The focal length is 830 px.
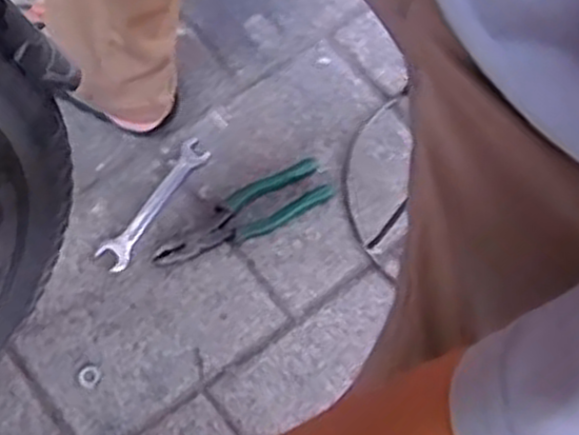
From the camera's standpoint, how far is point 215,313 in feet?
2.805

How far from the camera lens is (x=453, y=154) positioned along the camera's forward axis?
47.9 centimetres

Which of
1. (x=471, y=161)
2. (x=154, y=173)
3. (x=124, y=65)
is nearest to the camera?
(x=471, y=161)

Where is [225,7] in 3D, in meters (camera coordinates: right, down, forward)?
(-0.076, -0.249, 0.987)

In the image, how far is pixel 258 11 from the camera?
0.991 m

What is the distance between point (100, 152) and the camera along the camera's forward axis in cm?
90.3

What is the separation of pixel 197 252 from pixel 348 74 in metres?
0.285

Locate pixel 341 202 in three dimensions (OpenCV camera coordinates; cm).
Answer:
(5.3, -1.6, 91.5)

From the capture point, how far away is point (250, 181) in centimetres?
90.8

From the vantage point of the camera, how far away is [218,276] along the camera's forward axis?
0.870 m

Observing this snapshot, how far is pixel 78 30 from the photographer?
80.5 centimetres

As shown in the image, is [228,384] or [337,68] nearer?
[228,384]

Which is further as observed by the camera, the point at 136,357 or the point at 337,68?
the point at 337,68

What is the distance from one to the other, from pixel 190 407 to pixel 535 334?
612mm

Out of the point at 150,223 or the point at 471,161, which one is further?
the point at 150,223

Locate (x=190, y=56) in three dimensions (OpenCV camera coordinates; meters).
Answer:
(-0.116, -0.187, 0.961)

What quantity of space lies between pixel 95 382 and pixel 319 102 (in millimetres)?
400

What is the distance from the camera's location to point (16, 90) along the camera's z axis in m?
0.469

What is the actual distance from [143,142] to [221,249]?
0.496 feet

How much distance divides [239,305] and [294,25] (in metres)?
0.345

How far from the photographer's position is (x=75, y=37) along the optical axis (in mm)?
812

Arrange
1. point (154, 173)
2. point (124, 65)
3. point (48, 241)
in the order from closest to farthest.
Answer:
point (48, 241) → point (124, 65) → point (154, 173)

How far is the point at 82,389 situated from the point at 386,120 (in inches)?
17.78
